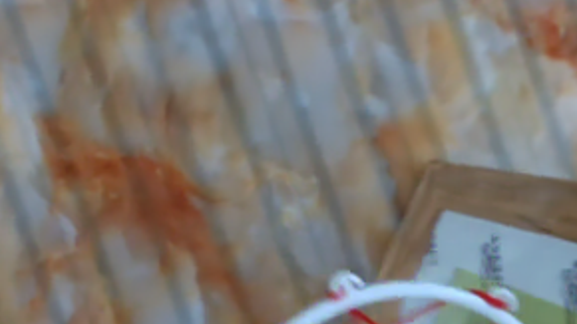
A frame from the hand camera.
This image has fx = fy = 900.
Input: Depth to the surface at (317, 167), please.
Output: 61.3 centimetres
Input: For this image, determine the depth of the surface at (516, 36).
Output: 61.5 centimetres
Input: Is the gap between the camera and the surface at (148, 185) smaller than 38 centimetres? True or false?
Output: False
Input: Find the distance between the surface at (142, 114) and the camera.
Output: 62.0 centimetres
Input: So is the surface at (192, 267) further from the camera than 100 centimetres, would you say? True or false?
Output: False
